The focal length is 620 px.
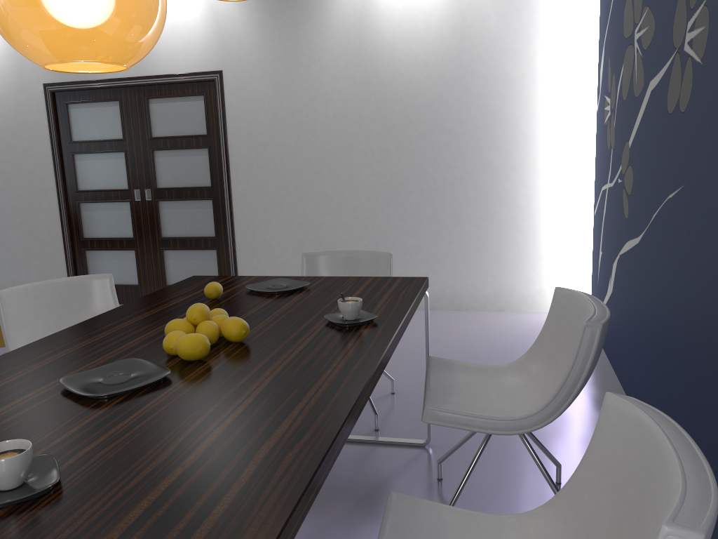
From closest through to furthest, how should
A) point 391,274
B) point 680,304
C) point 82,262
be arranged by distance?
point 680,304 < point 391,274 < point 82,262

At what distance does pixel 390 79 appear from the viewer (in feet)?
16.3

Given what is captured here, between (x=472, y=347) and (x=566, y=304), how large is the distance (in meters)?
2.01

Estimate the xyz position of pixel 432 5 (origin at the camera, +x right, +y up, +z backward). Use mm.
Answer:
(565, 2035, -4793)

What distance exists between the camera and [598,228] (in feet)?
14.1

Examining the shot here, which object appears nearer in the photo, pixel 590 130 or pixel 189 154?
pixel 590 130

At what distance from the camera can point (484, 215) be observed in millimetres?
5005

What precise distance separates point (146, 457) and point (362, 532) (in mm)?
1273

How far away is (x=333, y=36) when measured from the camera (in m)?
5.01

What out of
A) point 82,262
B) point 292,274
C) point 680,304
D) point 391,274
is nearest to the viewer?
point 680,304

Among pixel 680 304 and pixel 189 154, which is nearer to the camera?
pixel 680 304

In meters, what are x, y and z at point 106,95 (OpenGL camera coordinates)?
(-2.25, 1.55, -5.56)

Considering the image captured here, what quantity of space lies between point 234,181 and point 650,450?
15.5 ft

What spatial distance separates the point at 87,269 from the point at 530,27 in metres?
4.48

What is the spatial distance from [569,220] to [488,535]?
3858 mm

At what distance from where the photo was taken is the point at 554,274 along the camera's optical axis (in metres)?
4.97

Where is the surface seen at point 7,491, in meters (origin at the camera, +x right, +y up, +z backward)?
(-0.59, -0.37, -1.05)

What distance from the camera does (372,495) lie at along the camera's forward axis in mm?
2448

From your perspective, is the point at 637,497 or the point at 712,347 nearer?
the point at 637,497

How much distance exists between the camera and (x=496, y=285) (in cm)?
509

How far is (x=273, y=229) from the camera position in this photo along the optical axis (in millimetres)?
5426

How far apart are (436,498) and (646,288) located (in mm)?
1373

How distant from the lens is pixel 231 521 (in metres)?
0.95
